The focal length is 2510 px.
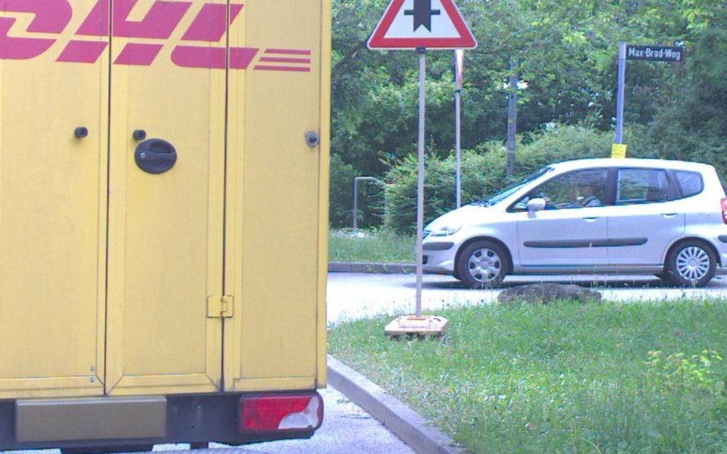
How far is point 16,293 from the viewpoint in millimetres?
9480

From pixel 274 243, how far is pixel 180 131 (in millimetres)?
623

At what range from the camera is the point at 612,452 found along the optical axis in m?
11.6

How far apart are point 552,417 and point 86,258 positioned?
396 cm

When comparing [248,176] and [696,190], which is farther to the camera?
[696,190]

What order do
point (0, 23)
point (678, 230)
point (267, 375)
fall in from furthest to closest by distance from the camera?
point (678, 230) → point (267, 375) → point (0, 23)

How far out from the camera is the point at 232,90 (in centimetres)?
988

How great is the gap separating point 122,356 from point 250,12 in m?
1.44

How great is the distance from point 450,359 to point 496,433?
4.45 m

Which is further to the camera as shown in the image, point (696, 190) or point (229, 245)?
point (696, 190)

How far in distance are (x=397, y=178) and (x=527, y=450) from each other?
30701 millimetres

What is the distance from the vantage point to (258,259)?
1000 cm

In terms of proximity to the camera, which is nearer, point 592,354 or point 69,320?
point 69,320

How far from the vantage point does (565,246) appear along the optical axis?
29.3 metres

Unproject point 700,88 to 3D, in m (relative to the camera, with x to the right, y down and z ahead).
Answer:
(5.05, -2.06, 37.67)

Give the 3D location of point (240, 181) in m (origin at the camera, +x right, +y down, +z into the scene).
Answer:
(-0.48, -0.18, 9.96)

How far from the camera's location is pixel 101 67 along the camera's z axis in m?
9.62

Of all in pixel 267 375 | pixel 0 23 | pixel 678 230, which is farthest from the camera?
pixel 678 230

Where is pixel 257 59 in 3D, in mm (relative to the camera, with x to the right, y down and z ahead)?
(-421, -660, 9950)

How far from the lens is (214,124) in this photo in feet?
32.3

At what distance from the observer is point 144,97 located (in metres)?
9.69

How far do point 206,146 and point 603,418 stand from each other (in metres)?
3.72

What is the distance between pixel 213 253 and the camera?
988cm
